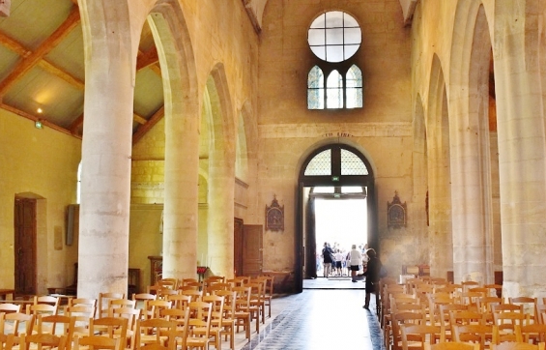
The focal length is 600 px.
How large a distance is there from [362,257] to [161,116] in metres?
11.2

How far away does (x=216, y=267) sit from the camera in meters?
17.1

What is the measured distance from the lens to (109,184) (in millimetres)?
9416

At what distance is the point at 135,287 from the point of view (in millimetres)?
18981

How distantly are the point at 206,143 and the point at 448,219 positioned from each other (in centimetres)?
867

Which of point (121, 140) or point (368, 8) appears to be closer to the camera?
point (121, 140)

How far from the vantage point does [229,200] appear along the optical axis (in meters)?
17.4

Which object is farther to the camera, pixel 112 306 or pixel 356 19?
pixel 356 19

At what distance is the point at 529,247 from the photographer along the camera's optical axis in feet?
28.7

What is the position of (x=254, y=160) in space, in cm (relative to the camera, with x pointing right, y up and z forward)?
(-65, 53, 2145)

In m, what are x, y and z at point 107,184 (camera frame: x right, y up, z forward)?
(-2.55, -0.14, 9.41)

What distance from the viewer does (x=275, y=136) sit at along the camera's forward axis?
21.6 metres

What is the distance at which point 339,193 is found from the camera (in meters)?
27.5

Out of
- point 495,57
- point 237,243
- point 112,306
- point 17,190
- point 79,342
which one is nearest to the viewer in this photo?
point 79,342

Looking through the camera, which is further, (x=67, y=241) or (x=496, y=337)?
(x=67, y=241)

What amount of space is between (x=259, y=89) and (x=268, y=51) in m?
1.42

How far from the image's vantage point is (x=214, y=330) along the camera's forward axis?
7.46m

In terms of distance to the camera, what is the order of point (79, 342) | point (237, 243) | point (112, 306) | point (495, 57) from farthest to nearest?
1. point (237, 243)
2. point (495, 57)
3. point (112, 306)
4. point (79, 342)

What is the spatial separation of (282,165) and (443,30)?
8.64 m

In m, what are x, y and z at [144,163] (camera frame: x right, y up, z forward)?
(-4.47, 0.38, 21.15)

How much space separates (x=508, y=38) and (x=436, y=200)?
8224 mm

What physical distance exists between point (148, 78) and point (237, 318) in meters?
11.7

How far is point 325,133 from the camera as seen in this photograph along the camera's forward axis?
2139 cm
